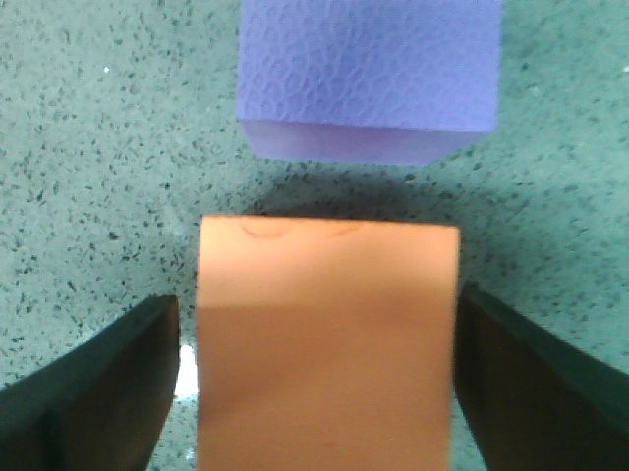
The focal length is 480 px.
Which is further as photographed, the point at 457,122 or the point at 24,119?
the point at 24,119

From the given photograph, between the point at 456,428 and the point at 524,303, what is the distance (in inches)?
1.95

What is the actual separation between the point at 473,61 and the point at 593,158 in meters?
0.089

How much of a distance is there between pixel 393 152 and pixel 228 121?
0.062 m

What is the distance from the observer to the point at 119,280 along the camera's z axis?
6.62 inches

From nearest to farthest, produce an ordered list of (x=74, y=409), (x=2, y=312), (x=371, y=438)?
(x=74, y=409)
(x=371, y=438)
(x=2, y=312)

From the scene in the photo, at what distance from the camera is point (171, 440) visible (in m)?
0.167

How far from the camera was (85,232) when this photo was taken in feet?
0.552

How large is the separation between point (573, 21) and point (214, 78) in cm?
13.0

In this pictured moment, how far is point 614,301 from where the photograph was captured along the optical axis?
0.172m

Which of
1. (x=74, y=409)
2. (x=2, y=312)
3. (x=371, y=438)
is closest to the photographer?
(x=74, y=409)

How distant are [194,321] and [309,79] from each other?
9.7 centimetres

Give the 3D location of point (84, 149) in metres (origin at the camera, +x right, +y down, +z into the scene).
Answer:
(-0.081, -0.022, 0.169)

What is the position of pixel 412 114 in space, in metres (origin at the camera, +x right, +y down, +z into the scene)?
(0.023, -0.023, 0.112)

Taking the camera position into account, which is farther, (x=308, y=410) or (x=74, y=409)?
(x=308, y=410)

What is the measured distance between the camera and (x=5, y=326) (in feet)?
0.546

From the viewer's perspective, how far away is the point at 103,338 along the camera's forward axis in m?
0.088

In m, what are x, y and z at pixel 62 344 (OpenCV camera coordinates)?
(-0.087, 0.045, 0.167)

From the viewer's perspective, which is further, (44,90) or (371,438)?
(44,90)

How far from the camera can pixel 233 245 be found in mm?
113

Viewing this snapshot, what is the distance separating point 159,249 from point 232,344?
0.069 meters

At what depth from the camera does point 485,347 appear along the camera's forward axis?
3.94 inches

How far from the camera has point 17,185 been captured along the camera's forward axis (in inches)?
6.62
